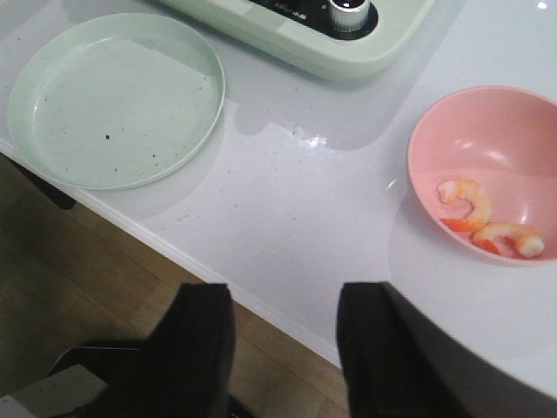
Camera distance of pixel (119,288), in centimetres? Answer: Close to 114.1 cm.
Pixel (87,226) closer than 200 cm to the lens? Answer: Yes
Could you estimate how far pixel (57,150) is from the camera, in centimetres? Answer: The camera is 36.8 cm from pixel (57,150).
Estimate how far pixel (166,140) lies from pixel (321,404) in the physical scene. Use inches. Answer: Around 34.0 in, point to point.
